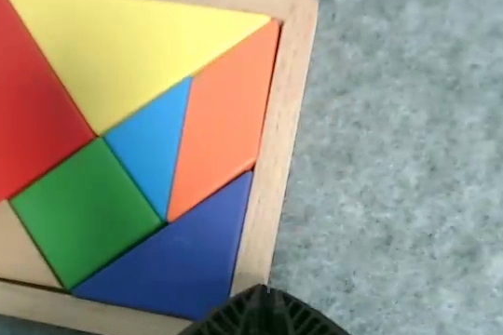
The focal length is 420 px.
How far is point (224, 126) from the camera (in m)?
0.14
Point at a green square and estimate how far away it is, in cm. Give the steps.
Location: (84, 213)
Opposite edges: (37, 245), (131, 180)
Size in the image = sqrt((131 - 37)^2 + (245 - 180)^2) = 114 px
Real size: about 3.5 cm
Depth = focal length * real size / size in the image = 420 * 3.5 / 114 = 12.9 cm
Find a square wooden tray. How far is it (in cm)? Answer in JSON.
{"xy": [18, 300], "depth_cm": 13.1}
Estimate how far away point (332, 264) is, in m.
0.14
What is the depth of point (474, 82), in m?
0.14
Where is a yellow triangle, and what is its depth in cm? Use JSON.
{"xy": [116, 50], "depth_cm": 13.9}
